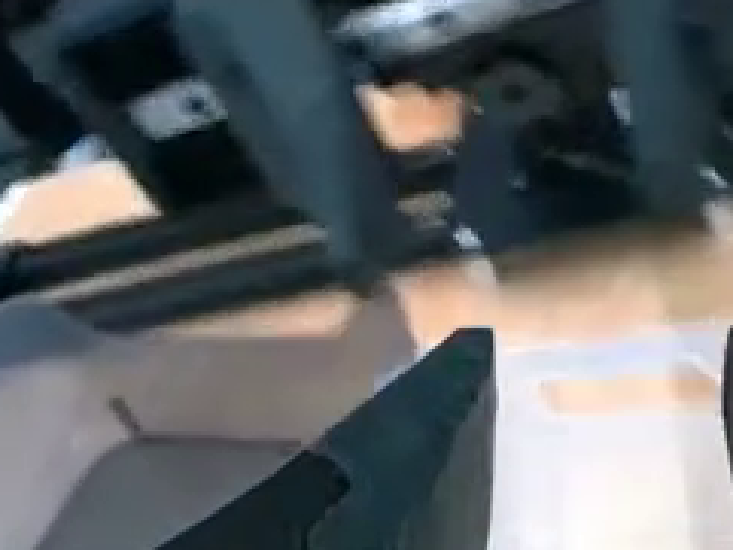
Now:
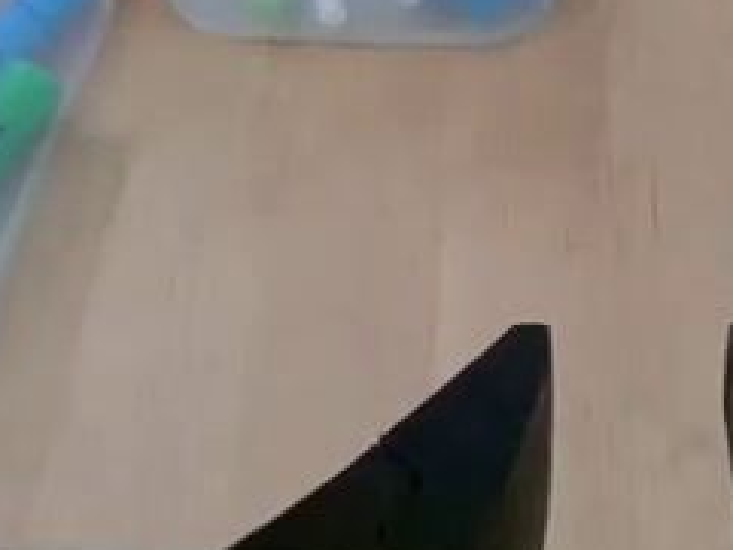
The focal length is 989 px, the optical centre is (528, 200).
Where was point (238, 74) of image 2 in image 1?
out of view
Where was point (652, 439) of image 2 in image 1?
out of view
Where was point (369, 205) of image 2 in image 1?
out of view
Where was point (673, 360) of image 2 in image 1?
out of view
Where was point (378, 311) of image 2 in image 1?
out of view
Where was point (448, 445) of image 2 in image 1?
on the gripper
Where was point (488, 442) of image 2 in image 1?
on the gripper
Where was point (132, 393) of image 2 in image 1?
out of view
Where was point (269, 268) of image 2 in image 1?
out of view
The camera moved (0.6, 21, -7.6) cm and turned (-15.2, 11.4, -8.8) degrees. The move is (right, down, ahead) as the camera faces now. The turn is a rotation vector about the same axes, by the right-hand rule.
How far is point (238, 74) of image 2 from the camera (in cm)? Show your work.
Match in image 1: out of view, so can't triangulate
Estimated depth ≈ 30.6 cm
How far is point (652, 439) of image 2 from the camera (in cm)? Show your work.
Match in image 1: out of view, so can't triangulate
Estimated depth ≈ 23.3 cm
